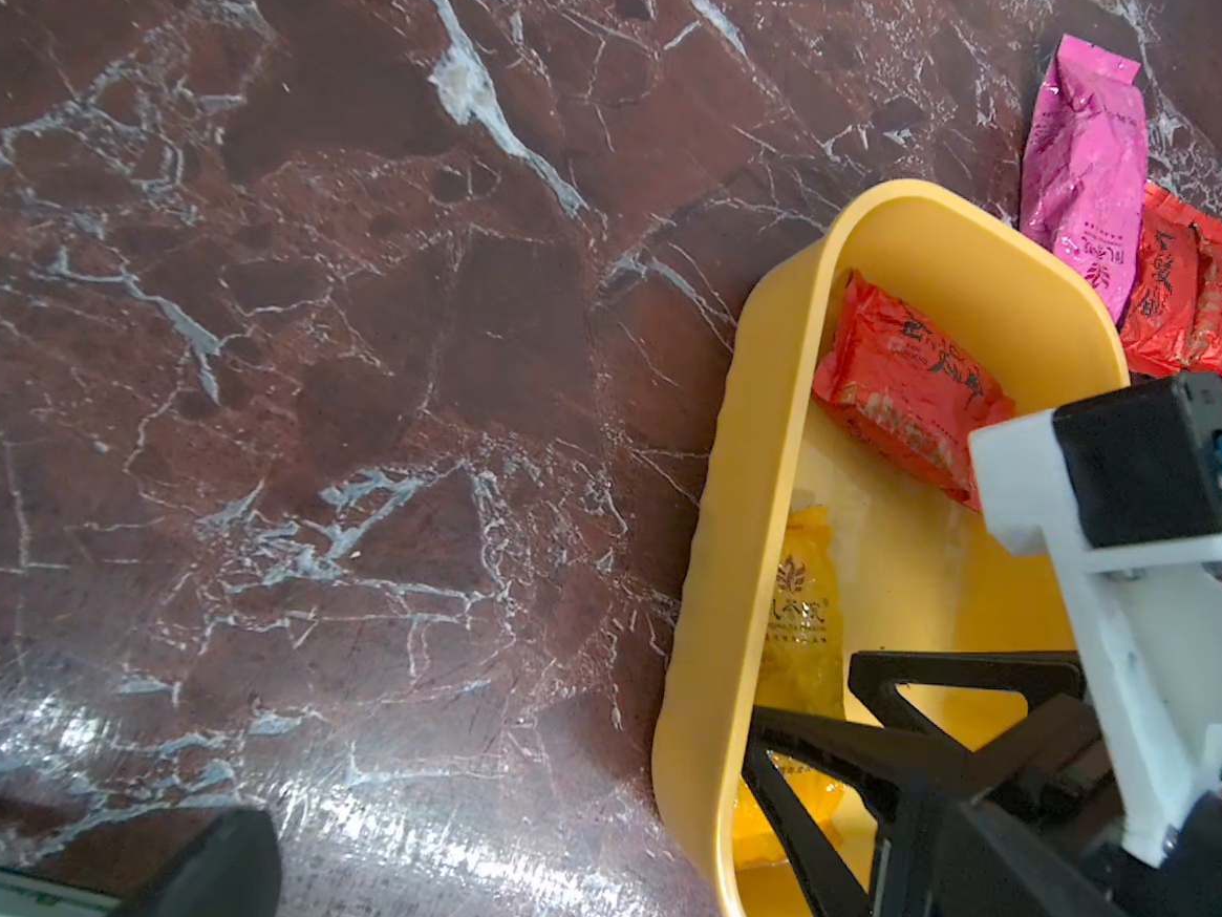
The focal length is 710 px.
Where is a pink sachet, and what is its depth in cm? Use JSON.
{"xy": [1087, 131], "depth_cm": 33.9}
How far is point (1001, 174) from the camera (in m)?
0.359
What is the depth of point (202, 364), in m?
0.206
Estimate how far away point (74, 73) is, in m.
0.197
